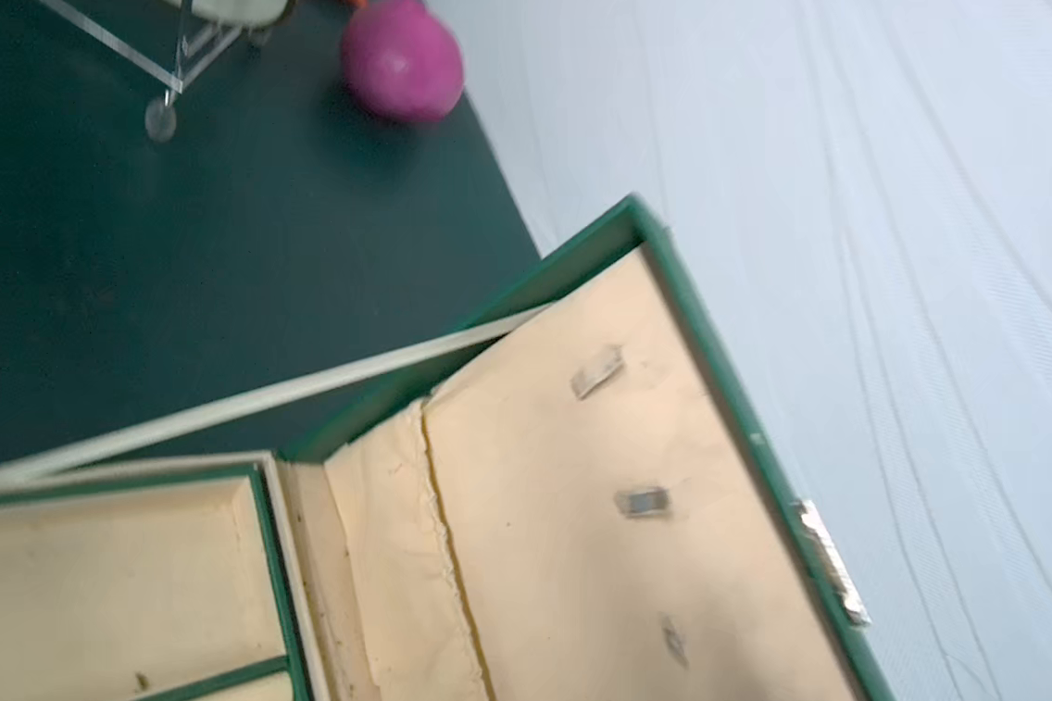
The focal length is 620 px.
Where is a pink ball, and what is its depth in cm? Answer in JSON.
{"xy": [403, 59], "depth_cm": 42.3}
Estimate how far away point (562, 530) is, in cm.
20.4
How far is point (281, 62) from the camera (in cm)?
42.5
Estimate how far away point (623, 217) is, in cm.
19.6
